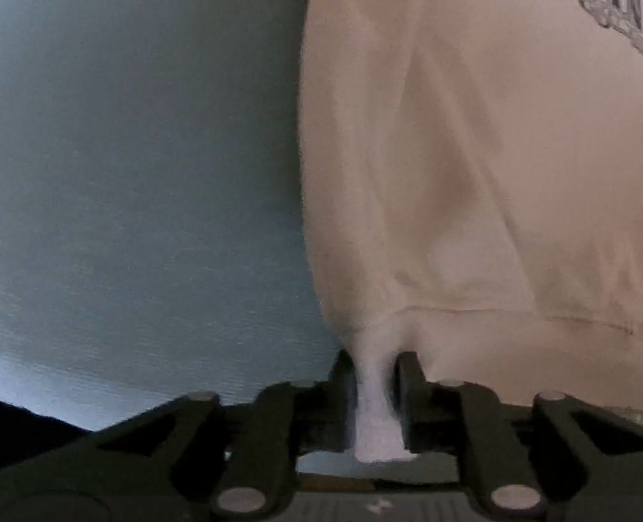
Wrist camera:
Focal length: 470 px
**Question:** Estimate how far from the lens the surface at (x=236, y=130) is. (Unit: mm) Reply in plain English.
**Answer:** From the lens, the surface at (x=236, y=130) is about 167 millimeters away.

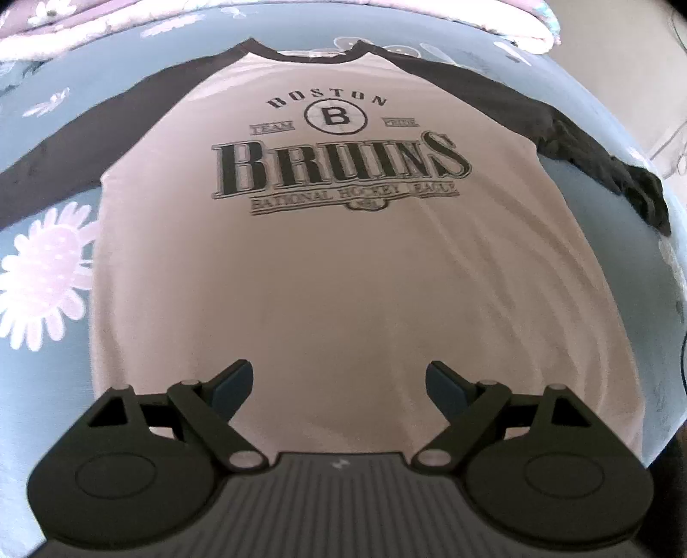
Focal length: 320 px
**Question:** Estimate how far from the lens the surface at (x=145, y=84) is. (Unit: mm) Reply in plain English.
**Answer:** From the lens, the surface at (x=145, y=84) is about 287 millimeters away.

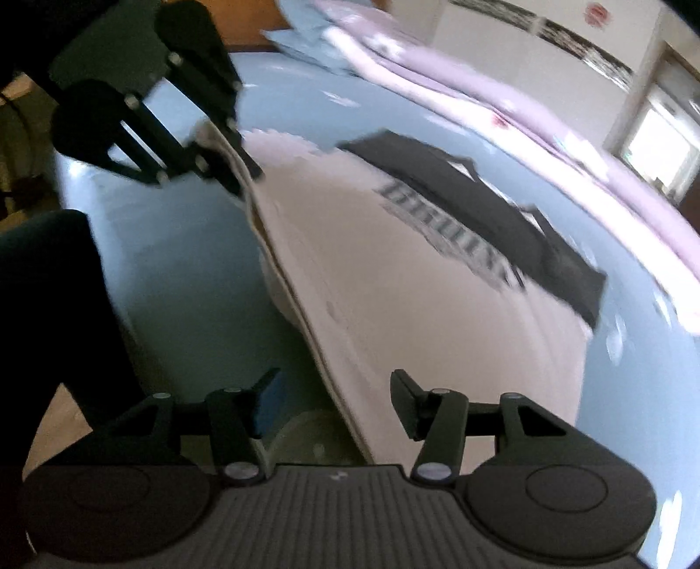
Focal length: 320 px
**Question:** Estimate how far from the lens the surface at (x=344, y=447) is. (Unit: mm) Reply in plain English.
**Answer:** From the lens, the surface at (x=344, y=447) is about 198 millimeters away.

